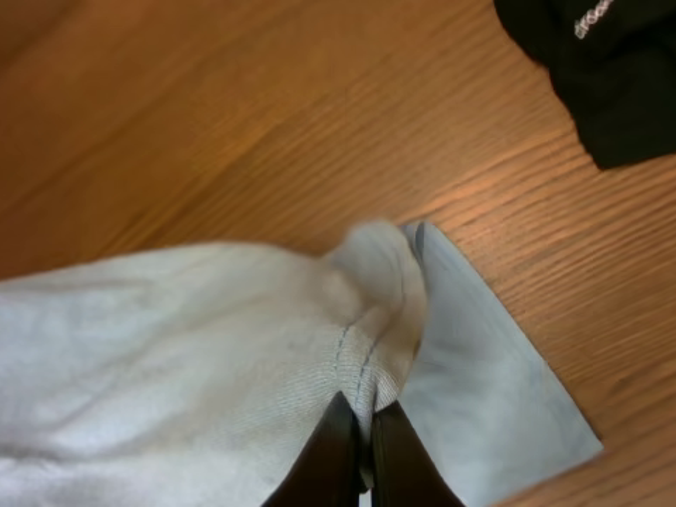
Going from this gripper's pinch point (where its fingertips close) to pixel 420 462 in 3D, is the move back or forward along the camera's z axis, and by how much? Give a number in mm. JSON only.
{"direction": "back", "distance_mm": 31}

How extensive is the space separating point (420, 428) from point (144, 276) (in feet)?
0.827

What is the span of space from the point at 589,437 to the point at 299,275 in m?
0.224

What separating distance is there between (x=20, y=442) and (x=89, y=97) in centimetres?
32.1

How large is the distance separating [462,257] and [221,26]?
30.2 cm

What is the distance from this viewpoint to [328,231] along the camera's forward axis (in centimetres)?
35.8

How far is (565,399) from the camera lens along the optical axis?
0.934 ft

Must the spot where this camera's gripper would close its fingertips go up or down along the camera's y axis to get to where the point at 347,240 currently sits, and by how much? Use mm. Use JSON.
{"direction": "up", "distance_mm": 45}

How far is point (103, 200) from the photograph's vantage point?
0.445 metres

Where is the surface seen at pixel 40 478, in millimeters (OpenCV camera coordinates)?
(-234, 177, 371)

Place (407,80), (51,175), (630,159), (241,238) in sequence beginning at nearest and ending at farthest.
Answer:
(630,159)
(407,80)
(241,238)
(51,175)

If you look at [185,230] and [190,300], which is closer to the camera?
[190,300]

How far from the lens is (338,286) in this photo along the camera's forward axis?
13.38 inches

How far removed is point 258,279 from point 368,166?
0.121 m

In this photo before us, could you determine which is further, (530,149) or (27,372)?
(27,372)

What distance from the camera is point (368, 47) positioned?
0.364 m

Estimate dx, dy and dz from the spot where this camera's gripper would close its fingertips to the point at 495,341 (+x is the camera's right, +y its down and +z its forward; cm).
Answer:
(10.1, 2.5, 20.9)

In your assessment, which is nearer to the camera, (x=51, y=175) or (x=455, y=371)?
(x=455, y=371)

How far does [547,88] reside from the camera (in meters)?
0.311

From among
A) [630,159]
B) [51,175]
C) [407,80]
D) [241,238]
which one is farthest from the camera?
[51,175]

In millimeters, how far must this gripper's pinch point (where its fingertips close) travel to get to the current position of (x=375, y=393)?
10

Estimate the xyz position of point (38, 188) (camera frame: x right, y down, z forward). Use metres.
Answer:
(-0.303, -0.067, 0.478)

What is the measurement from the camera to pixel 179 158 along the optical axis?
0.418m

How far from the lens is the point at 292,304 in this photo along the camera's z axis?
1.114ft

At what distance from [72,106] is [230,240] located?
0.242m

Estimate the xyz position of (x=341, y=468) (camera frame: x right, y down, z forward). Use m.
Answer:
(0.001, 0.029, 0.063)

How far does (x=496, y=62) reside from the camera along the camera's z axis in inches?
12.82
